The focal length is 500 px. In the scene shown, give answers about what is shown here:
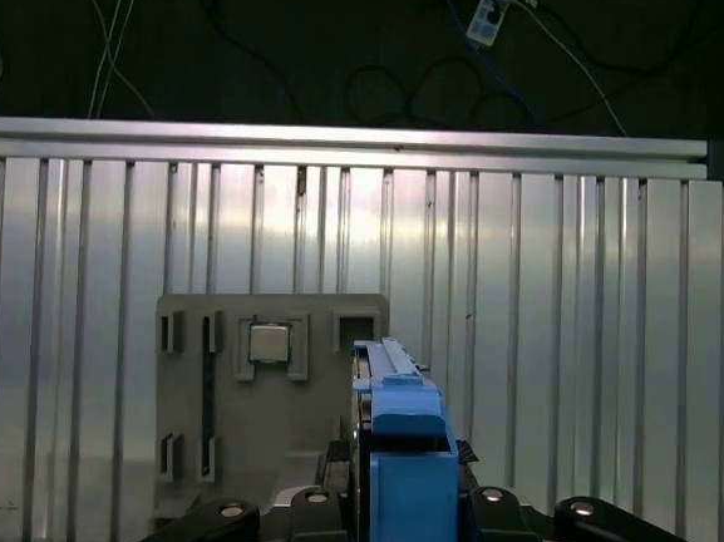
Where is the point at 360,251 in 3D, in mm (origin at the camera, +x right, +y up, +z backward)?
(-1, 18, -459)

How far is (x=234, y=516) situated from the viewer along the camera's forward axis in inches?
4.27

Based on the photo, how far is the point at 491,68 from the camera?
1.304m

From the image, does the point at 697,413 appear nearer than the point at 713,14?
Yes

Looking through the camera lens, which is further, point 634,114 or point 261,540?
point 634,114

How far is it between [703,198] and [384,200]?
301 millimetres

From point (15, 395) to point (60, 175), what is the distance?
0.207 meters

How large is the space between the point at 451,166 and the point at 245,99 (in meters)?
0.991

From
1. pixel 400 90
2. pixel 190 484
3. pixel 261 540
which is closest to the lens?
pixel 261 540

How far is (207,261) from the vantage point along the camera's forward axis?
18.08 inches

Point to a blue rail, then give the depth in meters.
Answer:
(405, 446), 0.125 meters

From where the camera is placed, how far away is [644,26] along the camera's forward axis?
1316 mm

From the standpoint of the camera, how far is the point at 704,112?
1312mm

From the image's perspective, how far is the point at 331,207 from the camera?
46.0 centimetres

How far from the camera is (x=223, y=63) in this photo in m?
1.306

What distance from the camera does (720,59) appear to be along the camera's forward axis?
1.317 m

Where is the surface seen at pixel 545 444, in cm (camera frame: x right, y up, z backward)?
(16.8, -15.9, -45.3)

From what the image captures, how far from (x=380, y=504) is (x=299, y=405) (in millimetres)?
338
